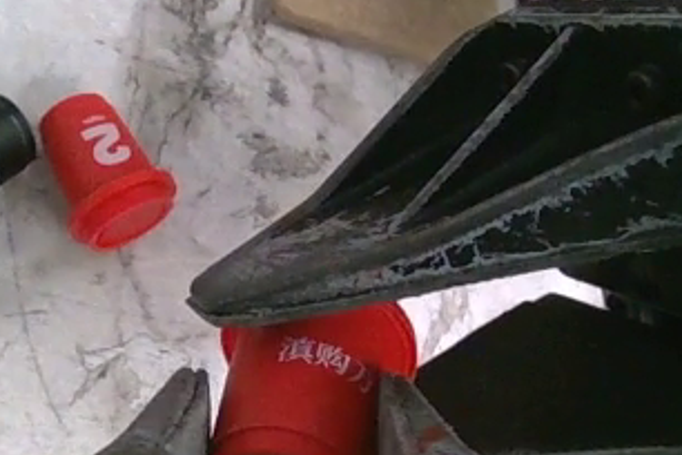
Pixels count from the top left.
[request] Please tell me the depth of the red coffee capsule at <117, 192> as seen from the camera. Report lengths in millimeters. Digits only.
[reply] 260
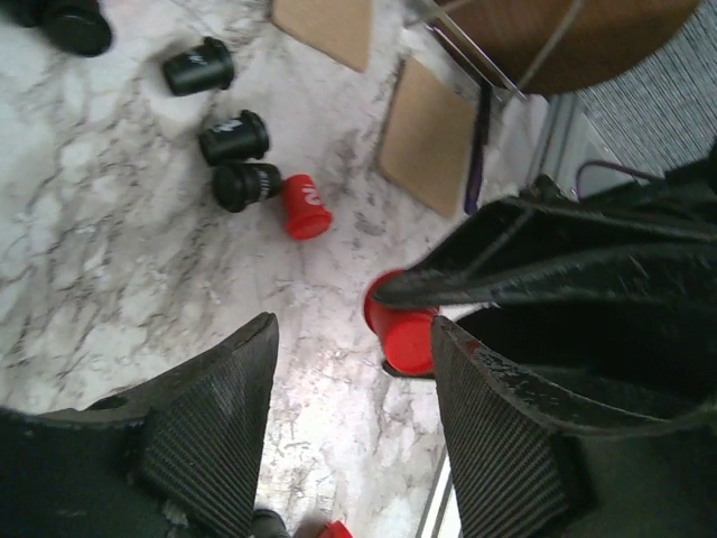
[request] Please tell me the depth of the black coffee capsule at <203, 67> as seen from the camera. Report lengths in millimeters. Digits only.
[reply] 298
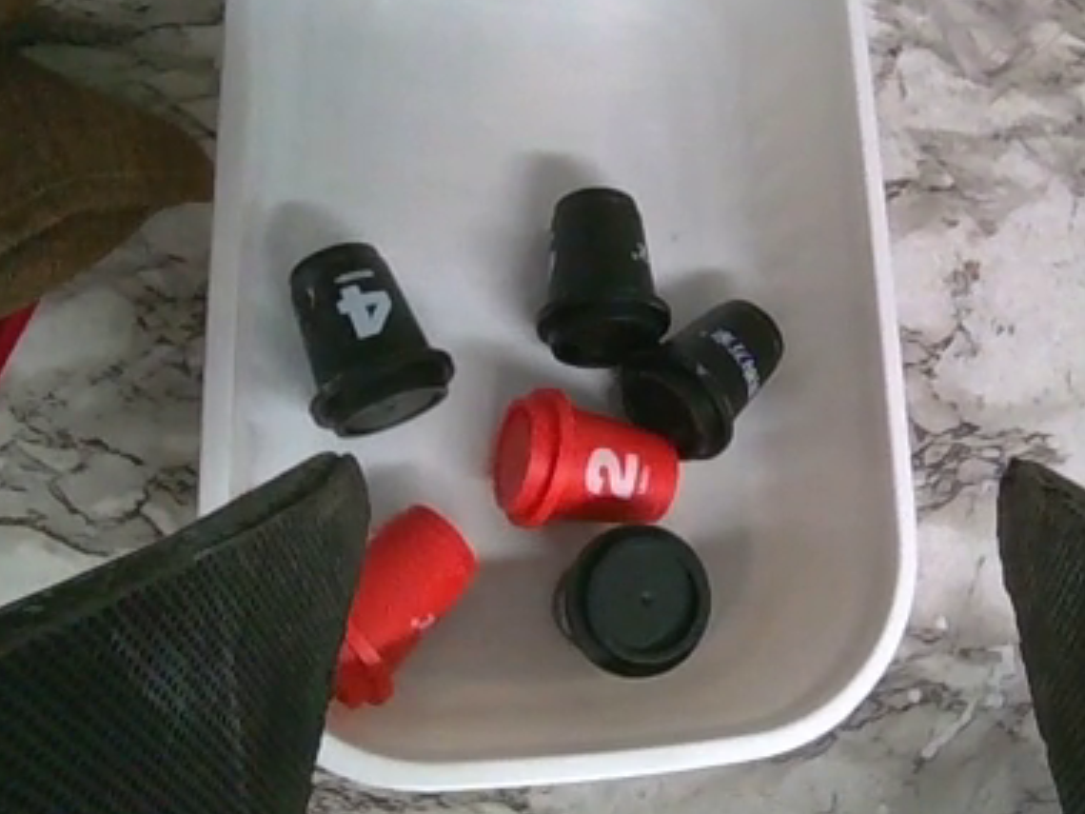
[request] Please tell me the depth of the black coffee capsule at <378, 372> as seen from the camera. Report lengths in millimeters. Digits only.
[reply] 266
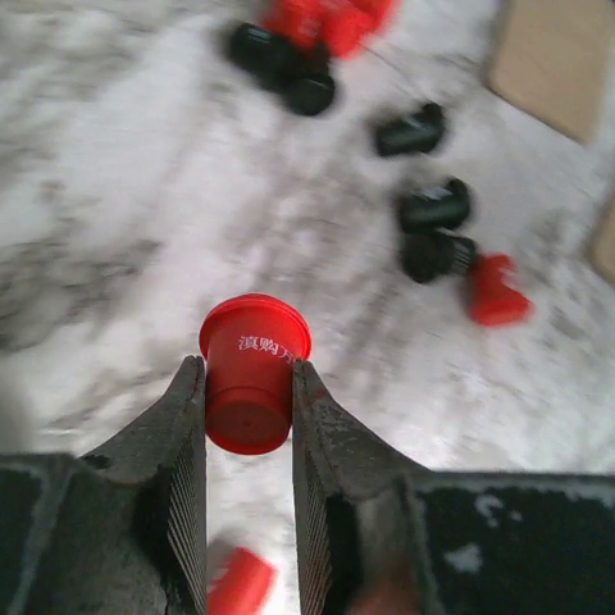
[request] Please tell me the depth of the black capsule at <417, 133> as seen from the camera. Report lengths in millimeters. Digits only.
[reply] 329
